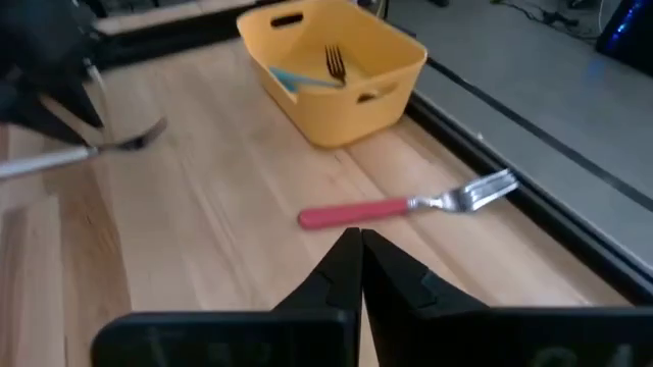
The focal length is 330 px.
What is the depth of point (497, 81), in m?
2.06
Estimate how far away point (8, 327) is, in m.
0.23
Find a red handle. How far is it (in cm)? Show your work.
Position in the image: (316, 218)
Endpoints: (298, 220), (407, 207)
Size in pixels = √((407 - 298)² + (220 - 207)²) = 110 px
True size ≈ 9.7 cm
Distance from the camera = focal length · true size / size in pixels = 330 · 9.7 / 110 = 29.1 cm
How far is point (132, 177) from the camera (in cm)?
32.6
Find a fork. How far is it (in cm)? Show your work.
Position in the image: (467, 198)
Endpoints: (303, 227), (517, 185)
Size in pixels = √((517 - 303)² + (227 - 185)²) = 218 px
True size ≈ 19.5 cm
Distance from the camera = focal length · true size / size in pixels = 330 · 19.5 / 218 = 29.5 cm
